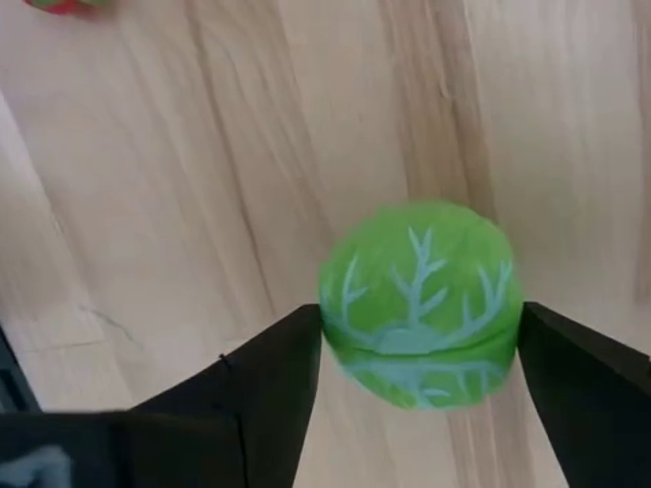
What's the image-vertical offset of the bright green ball @ (421, 296) from the gripper's line in the wrist camera (centimeters)?
Up by 1.4 centimeters.
Tell me the distance from the viewpoint to the bright green ball @ (421, 296). In centimeters, please.
9.2 centimeters.
